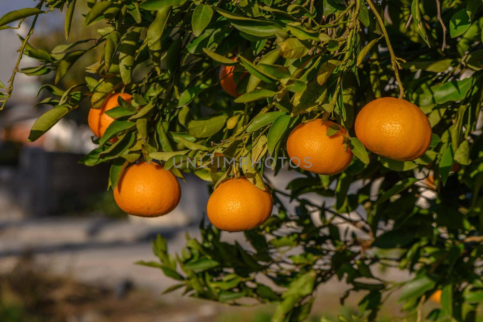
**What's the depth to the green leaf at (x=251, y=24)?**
Approx. 61.8 centimetres.

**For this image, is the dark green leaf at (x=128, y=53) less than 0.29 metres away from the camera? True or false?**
False.

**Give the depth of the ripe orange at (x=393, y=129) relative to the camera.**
Approx. 65.6 centimetres.

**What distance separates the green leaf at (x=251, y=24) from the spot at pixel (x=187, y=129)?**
Approx. 20.5 centimetres.

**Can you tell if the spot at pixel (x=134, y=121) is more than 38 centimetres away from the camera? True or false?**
True.

